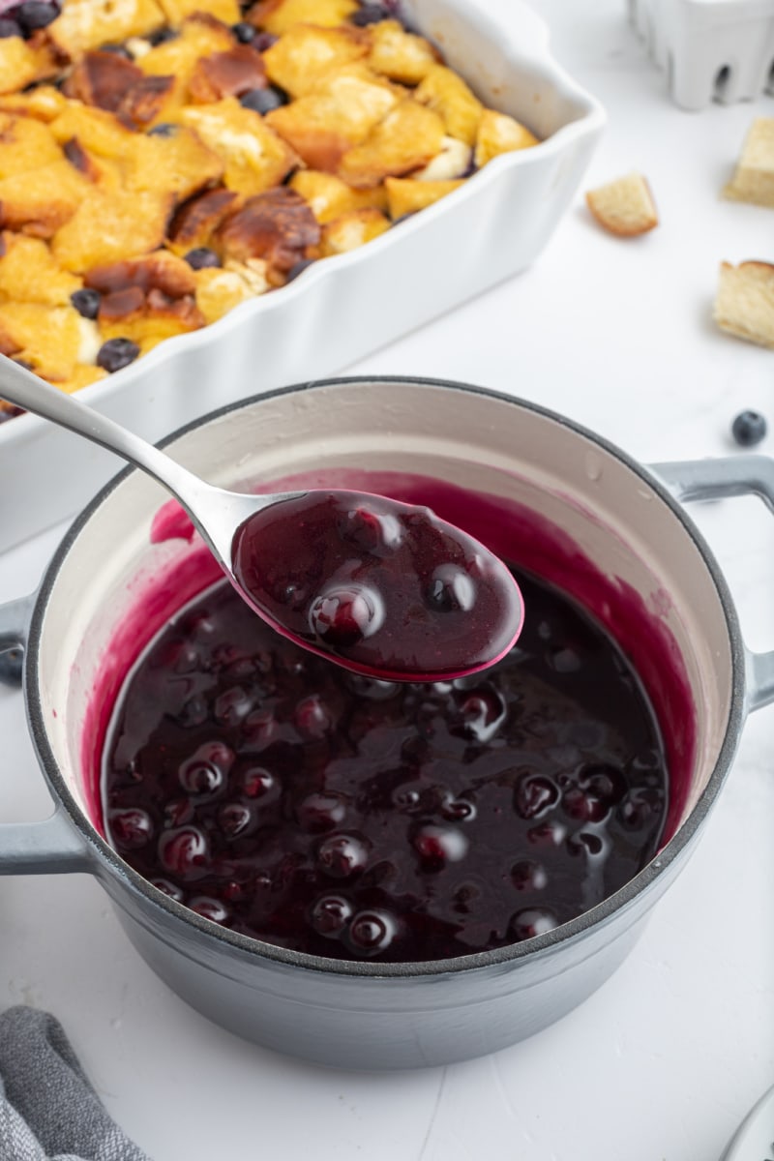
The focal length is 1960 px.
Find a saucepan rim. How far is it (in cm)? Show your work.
Location: (402, 967)
Edge pixels: (31, 735), (739, 718)
Apparent size = √((739 − 31)² + (735 − 718)²) = 708 px
Actual size ≈ 15.8 cm
Depth = focal length × actual size / apparent size = 1960 × 15.8 / 708 = 43.7 cm
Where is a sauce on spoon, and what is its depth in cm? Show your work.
Location: (377, 585)
Edge pixels: (233, 539), (519, 629)
Apparent size = √((519 − 233)² + (629 − 539)²) = 300 px
Actual size ≈ 7.4 cm
Depth = focal length × actual size / apparent size = 1960 × 7.4 / 300 = 48.3 cm
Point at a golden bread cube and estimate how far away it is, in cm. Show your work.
Location: (333, 115)
Edge pixels: (288, 143), (388, 83)
Apparent size = √((388 − 288)² + (143 − 83)²) = 117 px
Actual size ≈ 4.0 cm
Depth = focal length × actual size / apparent size = 1960 × 4.0 / 117 = 67.0 cm
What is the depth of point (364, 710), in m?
0.517
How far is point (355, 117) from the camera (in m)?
0.675
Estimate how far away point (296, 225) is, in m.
0.635
